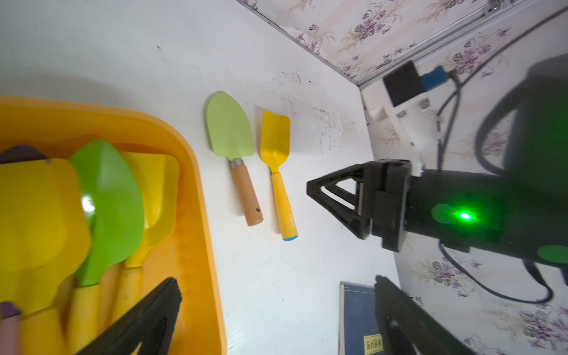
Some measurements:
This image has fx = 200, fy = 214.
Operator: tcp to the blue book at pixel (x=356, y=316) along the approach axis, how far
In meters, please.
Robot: The blue book at pixel (x=356, y=316): 0.185 meters.
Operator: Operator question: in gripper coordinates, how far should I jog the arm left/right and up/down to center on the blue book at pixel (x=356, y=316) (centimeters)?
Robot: Shift 15.9 centimeters to the right and 35.0 centimeters down.
